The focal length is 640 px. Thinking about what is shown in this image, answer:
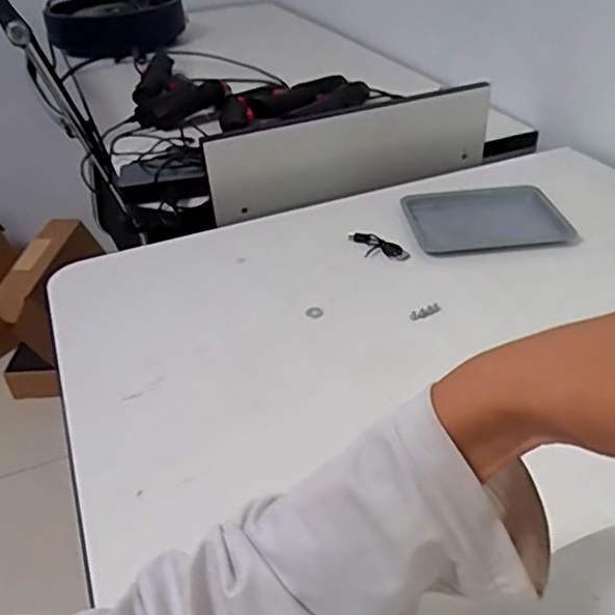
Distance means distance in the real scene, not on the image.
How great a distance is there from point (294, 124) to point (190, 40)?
0.844m

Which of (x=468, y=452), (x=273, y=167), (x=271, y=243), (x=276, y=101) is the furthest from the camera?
(x=276, y=101)

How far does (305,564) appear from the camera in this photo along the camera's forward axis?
0.850ft

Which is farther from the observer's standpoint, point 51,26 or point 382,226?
point 51,26

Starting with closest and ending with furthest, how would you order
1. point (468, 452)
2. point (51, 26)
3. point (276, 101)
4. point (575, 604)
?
point (468, 452) → point (575, 604) → point (276, 101) → point (51, 26)

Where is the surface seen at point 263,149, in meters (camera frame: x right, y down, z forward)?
(-0.051, -0.188, 0.759)

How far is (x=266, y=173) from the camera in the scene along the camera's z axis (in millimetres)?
784

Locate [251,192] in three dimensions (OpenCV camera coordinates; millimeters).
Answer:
(-69, -143, 791)

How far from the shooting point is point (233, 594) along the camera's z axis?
261mm

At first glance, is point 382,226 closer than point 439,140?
Yes

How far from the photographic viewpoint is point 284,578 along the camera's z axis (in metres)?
0.261

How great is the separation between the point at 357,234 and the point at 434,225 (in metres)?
0.091

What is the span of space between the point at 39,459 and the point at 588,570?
1.289 metres

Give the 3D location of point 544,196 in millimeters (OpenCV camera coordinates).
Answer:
(278, -130, 735)

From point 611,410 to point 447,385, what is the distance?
6.3 centimetres

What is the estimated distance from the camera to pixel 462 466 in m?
0.240

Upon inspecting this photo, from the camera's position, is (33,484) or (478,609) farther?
(33,484)

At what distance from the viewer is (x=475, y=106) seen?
82.7 centimetres

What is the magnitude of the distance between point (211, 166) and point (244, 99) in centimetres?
30.9

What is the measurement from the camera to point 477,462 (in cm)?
24.0

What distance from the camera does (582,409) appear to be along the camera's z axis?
0.203 meters

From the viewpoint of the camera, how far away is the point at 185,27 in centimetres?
142.5

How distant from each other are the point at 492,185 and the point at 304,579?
622 mm
